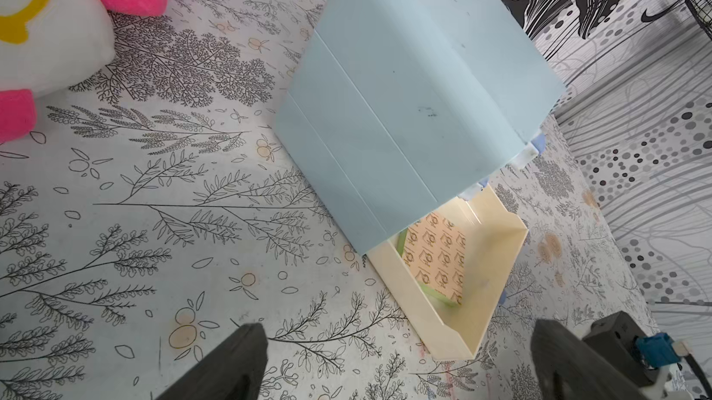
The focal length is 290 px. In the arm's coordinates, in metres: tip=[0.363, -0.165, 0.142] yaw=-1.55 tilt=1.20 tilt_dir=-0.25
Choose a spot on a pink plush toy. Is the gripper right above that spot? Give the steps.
Pink plush toy: pixel (52, 62)
Where the gripper would land: (272, 367)
Offset right in the image ≈ -0.153 m
Offset up in the image ≈ 0.111 m
Image right, in the arm's axes = (cos(yaw), sin(yaw)) = (cos(-1.55), sin(-1.55)) = (0.021, -1.000)
Image up, in the arm's axes = (-sin(yaw), cos(yaw)) = (1.000, 0.021)
Move = offset right * image right + offset up * image up = -0.153 * (0.021, -1.000) + 0.111 * (1.000, 0.021) = (0.108, 0.155) m
Target = tip + move = (0.363, -0.165) + (0.108, 0.155) = (0.471, -0.010) m
Length of the move = sqrt(0.108^2 + 0.155^2) = 0.189 m
Lined up (within 0.02 m)? 0.189 >= 0.02, so no
